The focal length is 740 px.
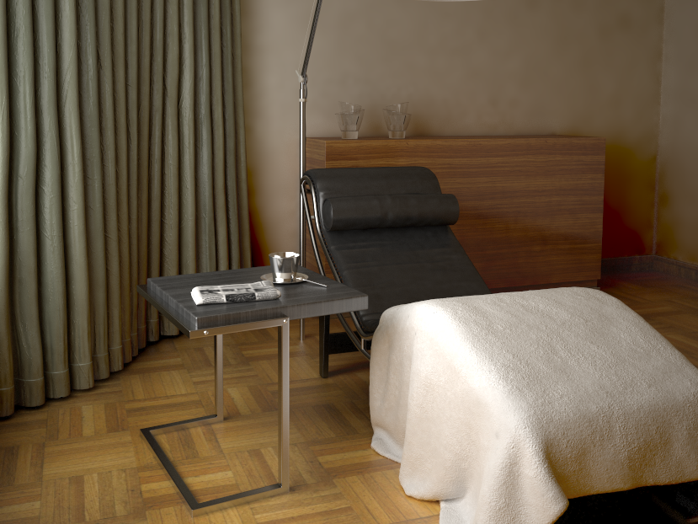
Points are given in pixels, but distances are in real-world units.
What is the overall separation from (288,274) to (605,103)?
3.15m

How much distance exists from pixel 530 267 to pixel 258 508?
99.4 inches

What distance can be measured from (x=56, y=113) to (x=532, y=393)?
182 centimetres

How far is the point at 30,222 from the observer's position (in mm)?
2513

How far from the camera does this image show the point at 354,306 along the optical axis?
2158mm

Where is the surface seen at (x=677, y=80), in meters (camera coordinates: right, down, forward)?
(2.08, -1.15, 4.67)

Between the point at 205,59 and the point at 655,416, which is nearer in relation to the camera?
the point at 655,416

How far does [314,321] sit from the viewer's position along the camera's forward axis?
3.75 meters

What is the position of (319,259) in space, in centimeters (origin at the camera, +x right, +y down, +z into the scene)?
(-12, -1, 304)

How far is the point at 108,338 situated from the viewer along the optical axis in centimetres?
294

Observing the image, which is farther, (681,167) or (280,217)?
(681,167)

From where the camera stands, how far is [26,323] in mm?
2583

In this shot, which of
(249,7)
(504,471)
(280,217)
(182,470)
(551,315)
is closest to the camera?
(504,471)

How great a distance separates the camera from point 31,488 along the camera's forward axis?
83.8 inches

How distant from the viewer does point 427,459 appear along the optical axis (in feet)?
6.86

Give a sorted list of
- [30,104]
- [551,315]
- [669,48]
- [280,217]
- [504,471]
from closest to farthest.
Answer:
[504,471]
[551,315]
[30,104]
[280,217]
[669,48]

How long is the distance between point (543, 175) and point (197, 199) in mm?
1893

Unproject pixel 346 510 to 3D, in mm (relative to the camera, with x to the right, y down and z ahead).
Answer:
(-8, 648, 2048)

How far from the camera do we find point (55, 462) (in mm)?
2278

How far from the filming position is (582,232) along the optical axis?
4243mm

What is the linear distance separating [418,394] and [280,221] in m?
2.13

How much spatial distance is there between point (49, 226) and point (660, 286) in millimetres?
3542

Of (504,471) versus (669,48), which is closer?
(504,471)
